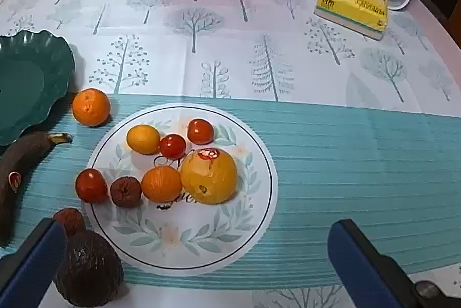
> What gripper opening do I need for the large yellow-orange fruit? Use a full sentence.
The width of the large yellow-orange fruit is 5.2 cm.
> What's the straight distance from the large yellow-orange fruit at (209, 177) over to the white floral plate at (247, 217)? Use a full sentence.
The actual distance between the large yellow-orange fruit and the white floral plate is close to 6.3 cm.
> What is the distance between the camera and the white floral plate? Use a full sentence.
The z-distance from the camera to the white floral plate is 29.8 cm.
